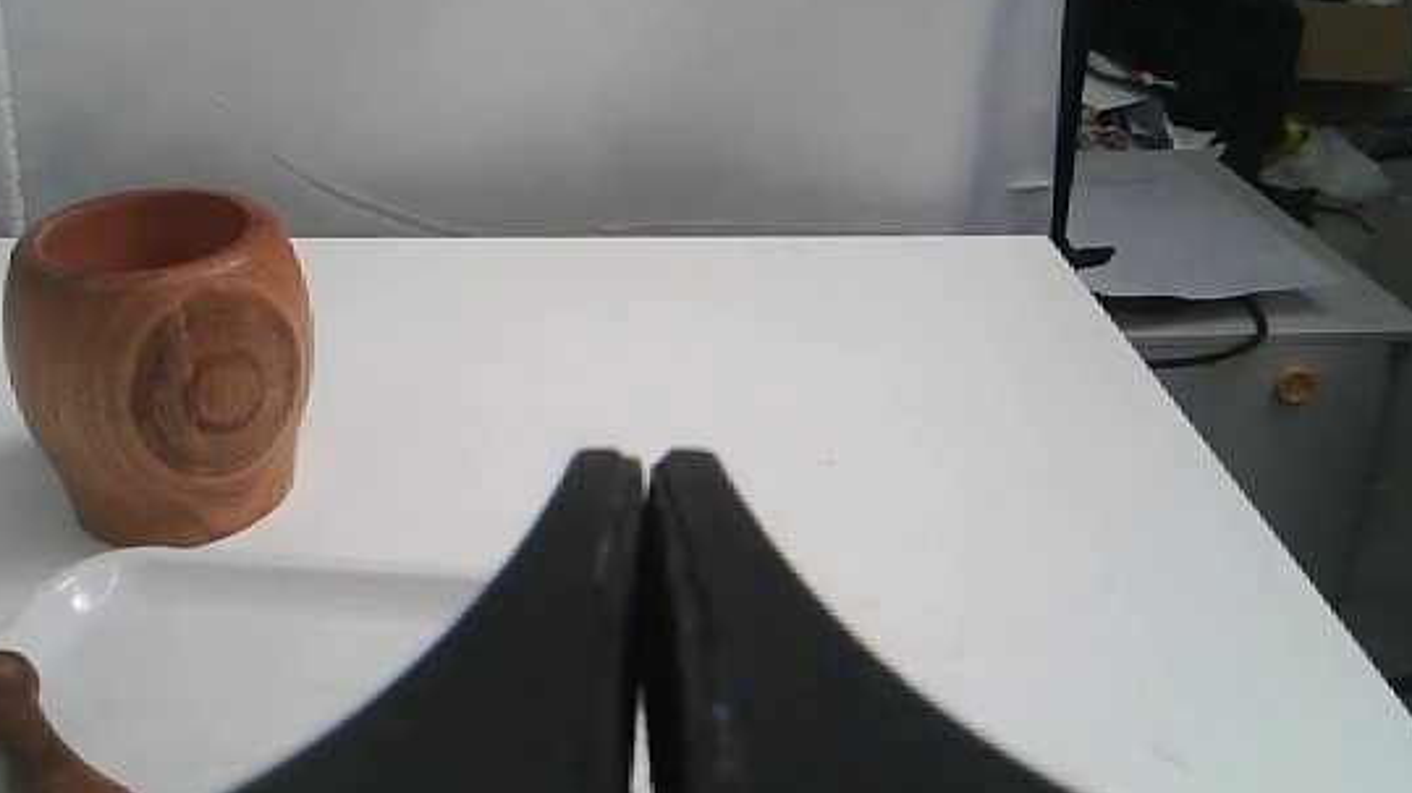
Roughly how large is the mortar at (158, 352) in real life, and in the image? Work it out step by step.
Actual size ≈ 13.4 cm
Endpoints: (158, 189), (158, 545)
Size in pixels = 545 − 189 = 356 px
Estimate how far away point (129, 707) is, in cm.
39.5
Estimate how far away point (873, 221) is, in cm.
82.0
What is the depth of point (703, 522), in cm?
10.0
